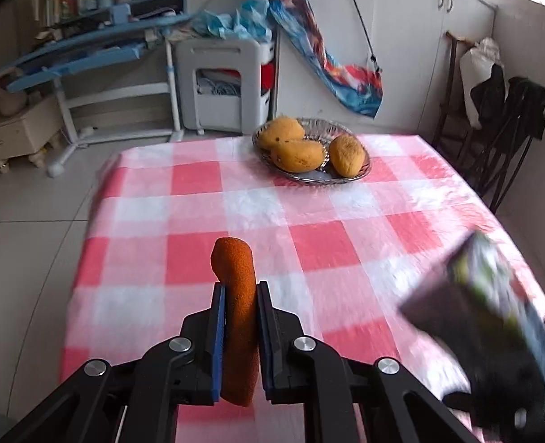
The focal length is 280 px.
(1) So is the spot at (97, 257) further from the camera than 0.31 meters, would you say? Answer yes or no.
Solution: no
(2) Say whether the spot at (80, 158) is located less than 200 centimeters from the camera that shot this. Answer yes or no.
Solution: yes
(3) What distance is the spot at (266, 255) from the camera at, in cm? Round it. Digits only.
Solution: 23
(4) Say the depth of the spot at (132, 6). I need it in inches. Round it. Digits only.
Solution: 32
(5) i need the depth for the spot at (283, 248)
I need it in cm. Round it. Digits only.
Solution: 23
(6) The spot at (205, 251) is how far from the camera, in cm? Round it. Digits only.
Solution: 22
